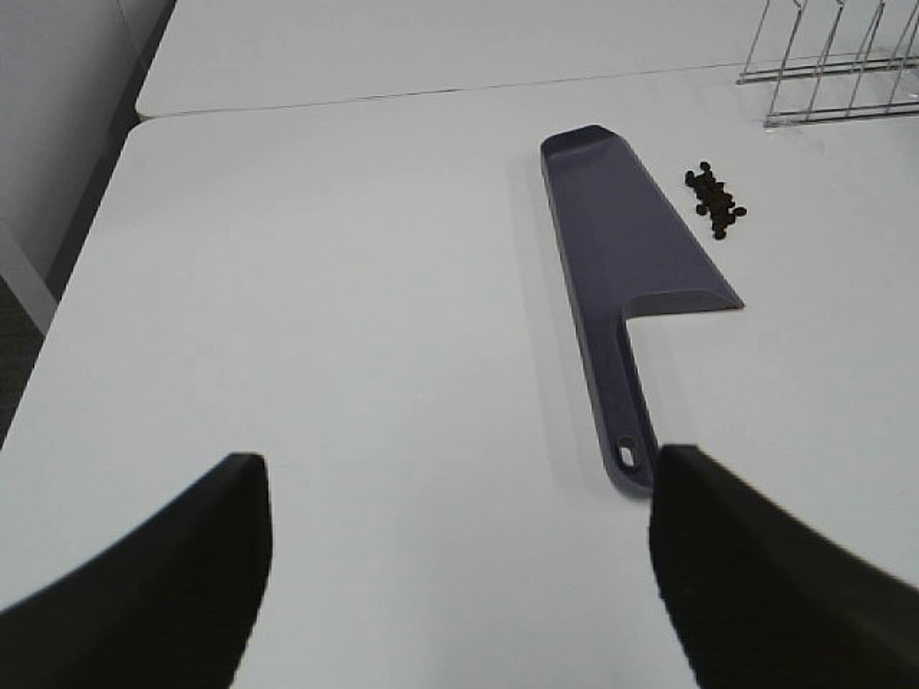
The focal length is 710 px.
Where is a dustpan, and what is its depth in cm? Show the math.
Pixel: (633, 273)
Opposite edges: (573, 321), (732, 288)
Apparent size = sqrt((732 - 573)^2 + (321 - 288)^2) = 162 px
Real size: about 11.2 cm
Distance from the camera = focal length * real size / apparent size = 710 * 11.2 / 162 = 49.1 cm
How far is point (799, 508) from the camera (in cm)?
38.0
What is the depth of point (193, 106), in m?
0.648
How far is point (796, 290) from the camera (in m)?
0.480
